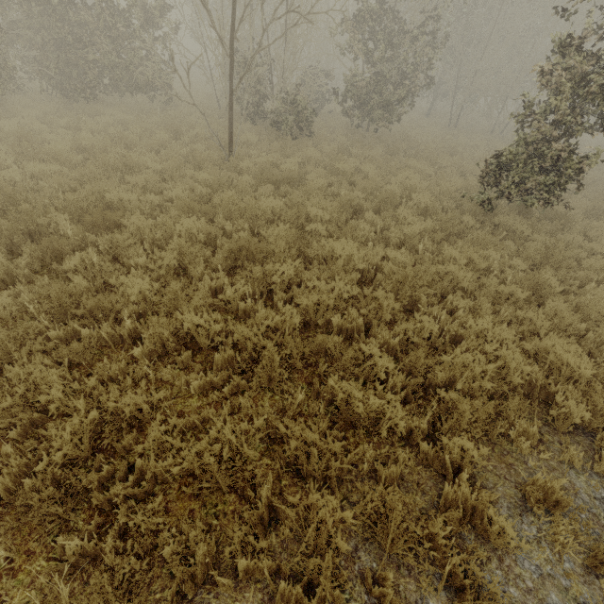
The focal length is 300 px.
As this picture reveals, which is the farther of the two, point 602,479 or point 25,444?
point 602,479

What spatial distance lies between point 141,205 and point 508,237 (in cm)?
898

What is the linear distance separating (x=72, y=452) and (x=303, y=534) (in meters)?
2.16

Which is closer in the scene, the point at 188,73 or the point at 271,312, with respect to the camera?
the point at 271,312

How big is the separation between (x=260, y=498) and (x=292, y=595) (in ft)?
2.33

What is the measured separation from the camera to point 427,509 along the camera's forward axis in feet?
9.50

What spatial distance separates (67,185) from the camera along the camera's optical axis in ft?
23.1

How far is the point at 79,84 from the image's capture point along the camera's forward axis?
1181 cm

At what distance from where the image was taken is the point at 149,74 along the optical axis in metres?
12.9

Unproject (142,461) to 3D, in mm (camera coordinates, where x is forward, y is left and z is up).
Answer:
(2754, 1459, -1459)

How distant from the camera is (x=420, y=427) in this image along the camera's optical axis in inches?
137

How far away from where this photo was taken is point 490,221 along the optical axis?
8.55 m

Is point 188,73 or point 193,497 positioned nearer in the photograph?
point 193,497

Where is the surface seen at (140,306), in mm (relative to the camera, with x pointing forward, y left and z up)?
(4320, 2315, -61)

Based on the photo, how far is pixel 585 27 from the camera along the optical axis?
6672mm

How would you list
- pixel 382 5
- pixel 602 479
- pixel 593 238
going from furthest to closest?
pixel 382 5
pixel 593 238
pixel 602 479

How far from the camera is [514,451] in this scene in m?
3.46

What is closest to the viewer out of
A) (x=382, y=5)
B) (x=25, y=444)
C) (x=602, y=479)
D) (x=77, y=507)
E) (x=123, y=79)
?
(x=77, y=507)

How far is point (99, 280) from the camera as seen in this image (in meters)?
4.49

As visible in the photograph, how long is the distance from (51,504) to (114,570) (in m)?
0.78

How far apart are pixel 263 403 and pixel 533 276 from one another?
18.6 ft

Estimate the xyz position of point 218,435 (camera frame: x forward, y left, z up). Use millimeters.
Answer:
(2809, 777, -1242)

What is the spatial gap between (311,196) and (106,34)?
37.5ft
